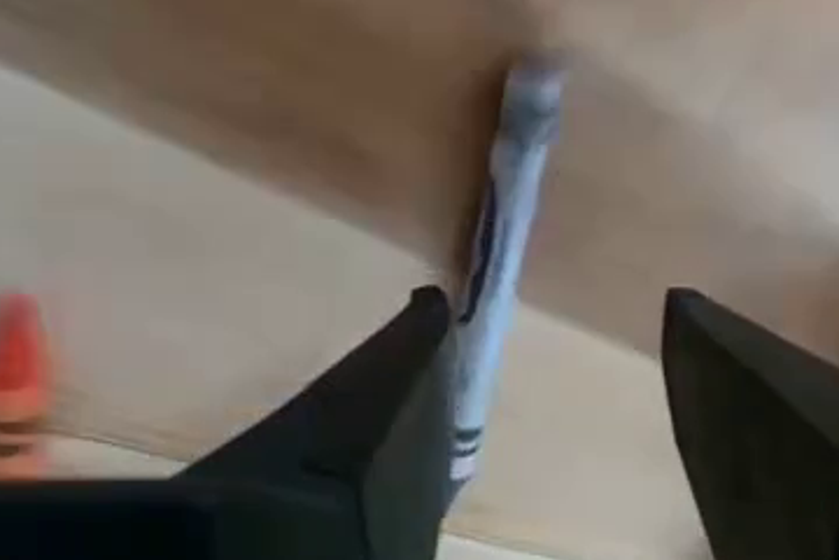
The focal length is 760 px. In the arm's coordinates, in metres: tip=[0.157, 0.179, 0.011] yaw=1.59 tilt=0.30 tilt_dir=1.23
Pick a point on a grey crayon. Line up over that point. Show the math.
Grey crayon: pixel (490, 297)
Going straight down, the gripper lands at: (520, 232)
Error right in the picture ≈ -0.005 m
Error up in the picture ≈ -0.013 m
Picture right, in the arm's axes = (cos(yaw), sin(yaw)) = (cos(1.59), sin(1.59)) = (-0.019, 1.000)
Picture up, in the arm's axes = (-sin(yaw), cos(yaw)) = (-1.000, -0.019)
Move = error right · picture right + error up · picture up = -0.005 · (-0.019, 1.000) + (-0.013) · (-1.000, -0.019) = (0.013, -0.005) m
New position = tip + move = (0.157, 0.179) + (0.013, -0.005) = (0.170, 0.174) m
Length of the move = √(0.013² + (-0.005)²) = 0.014 m
Lined up to begin with (within 0.02 m)? 0.014 < 0.02, so yes
